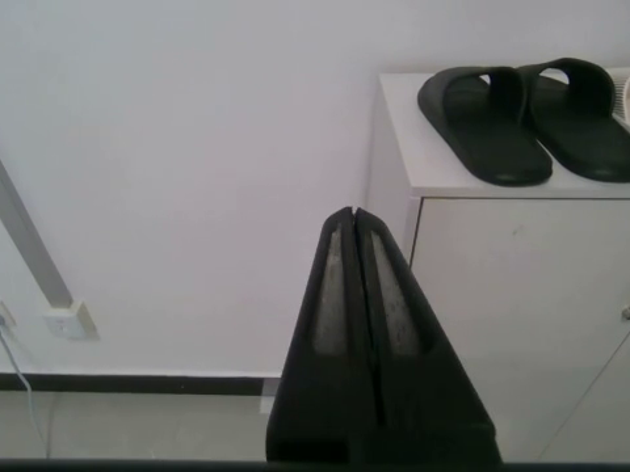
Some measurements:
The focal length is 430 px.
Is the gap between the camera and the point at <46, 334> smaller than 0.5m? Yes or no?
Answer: No
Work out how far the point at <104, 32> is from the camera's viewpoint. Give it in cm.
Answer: 46.1cm
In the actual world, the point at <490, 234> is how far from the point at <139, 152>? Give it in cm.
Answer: 43.7cm
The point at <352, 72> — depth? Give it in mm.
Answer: 487mm
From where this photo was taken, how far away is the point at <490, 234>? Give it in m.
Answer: 0.305m
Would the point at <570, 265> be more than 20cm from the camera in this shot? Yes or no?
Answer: Yes
